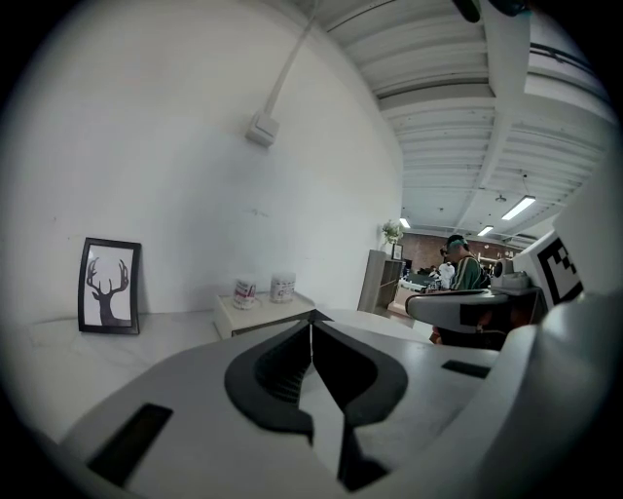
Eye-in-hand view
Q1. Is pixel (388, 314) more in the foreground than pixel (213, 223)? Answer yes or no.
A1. no

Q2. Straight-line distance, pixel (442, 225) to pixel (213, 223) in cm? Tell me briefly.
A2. Roughly 527.3 cm.

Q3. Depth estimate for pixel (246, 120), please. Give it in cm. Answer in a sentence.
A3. Its depth is about 34.4 cm.

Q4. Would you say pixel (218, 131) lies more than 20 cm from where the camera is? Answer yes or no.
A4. yes

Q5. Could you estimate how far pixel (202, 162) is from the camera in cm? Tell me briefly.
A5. Looks like 29.8 cm.

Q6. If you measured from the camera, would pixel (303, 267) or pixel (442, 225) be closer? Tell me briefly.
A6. Closer: pixel (303, 267)

